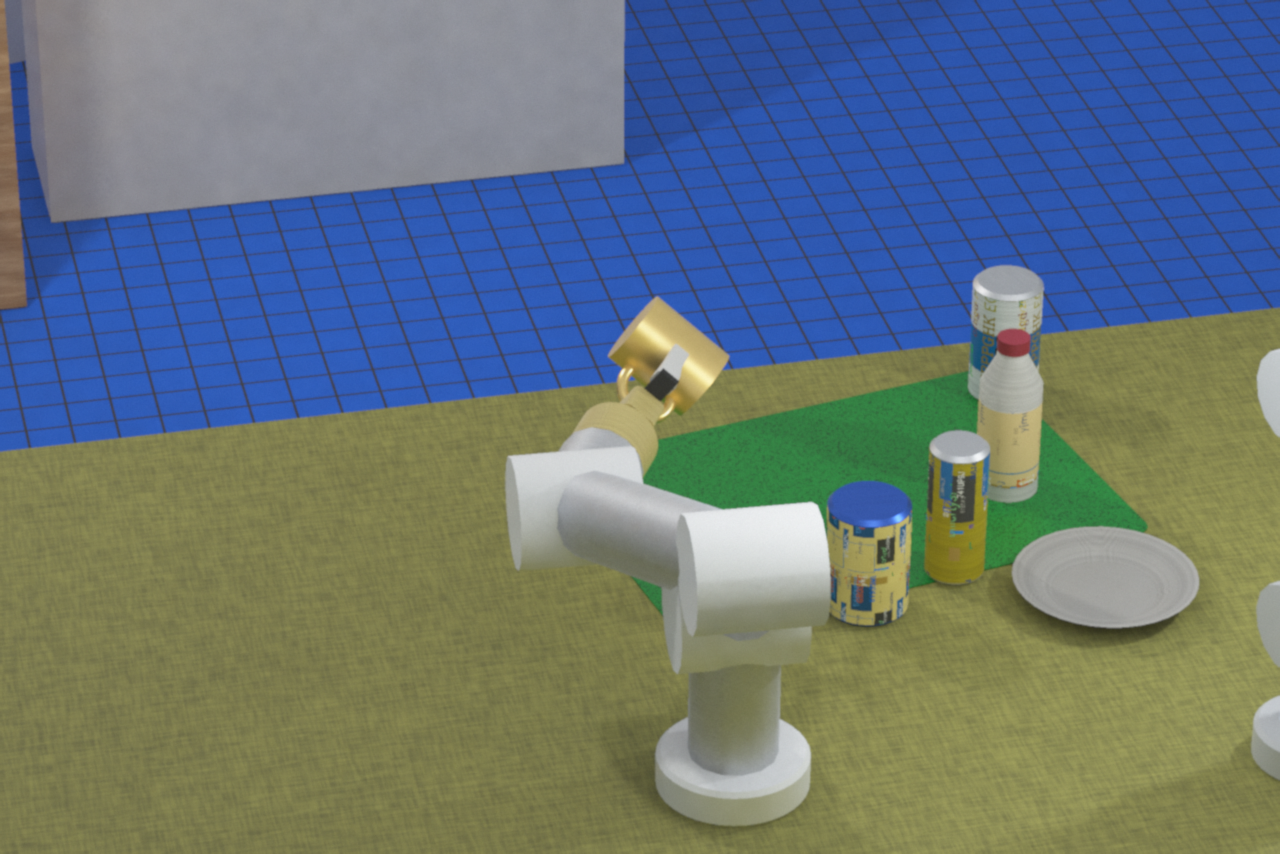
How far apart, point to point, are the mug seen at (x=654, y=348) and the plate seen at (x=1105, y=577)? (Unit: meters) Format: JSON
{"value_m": 0.45}
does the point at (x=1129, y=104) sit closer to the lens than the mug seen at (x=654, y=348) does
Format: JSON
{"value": false}
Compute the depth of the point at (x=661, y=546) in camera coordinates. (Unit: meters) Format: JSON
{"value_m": 3.64}
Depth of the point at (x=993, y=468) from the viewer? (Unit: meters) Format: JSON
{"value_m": 4.14}
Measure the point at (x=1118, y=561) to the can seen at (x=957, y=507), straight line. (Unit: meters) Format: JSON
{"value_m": 0.17}
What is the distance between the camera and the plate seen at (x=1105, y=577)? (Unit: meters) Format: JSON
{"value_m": 4.04}
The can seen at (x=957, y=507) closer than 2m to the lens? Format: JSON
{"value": false}
